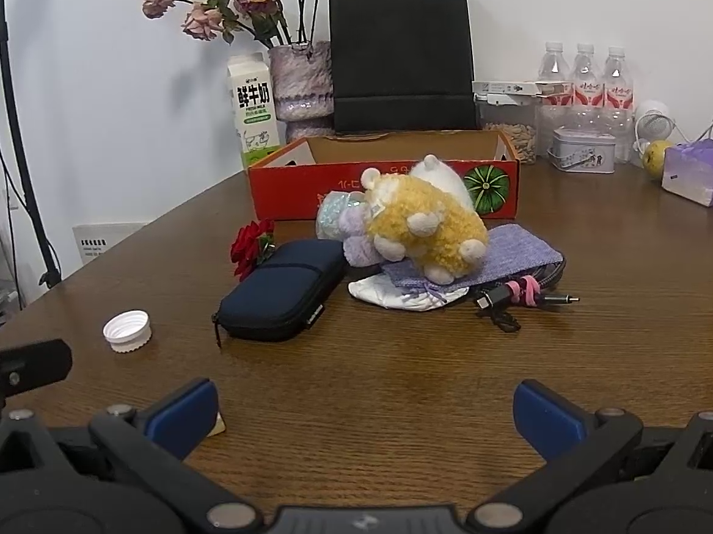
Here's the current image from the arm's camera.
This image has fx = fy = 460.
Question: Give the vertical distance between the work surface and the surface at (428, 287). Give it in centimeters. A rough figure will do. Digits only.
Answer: 2

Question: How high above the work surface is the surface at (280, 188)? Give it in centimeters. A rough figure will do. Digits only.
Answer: 5

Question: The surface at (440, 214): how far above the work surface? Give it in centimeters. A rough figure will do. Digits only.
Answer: 8

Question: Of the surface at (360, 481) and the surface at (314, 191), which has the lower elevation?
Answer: surface at (360, 481)

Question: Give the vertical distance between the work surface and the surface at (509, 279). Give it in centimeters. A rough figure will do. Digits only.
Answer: 2

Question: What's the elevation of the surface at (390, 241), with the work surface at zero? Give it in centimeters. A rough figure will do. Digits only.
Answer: 7

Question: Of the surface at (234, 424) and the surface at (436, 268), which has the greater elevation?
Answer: surface at (436, 268)

